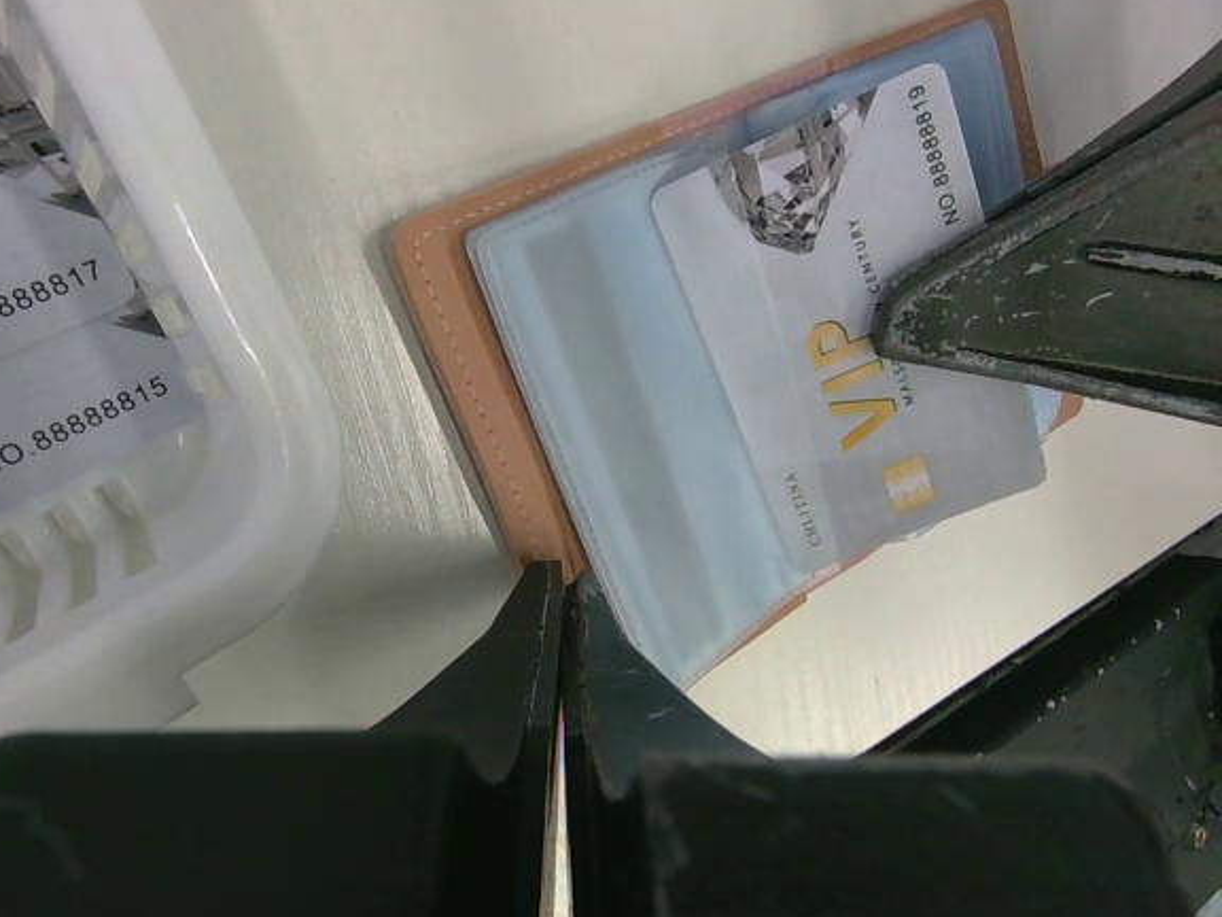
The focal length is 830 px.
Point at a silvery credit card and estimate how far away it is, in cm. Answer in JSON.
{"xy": [790, 234], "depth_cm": 15.1}
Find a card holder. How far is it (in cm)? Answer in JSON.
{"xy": [588, 400], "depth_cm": 14.5}
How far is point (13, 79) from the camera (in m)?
0.100
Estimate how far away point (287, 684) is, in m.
0.133
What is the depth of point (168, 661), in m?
0.087
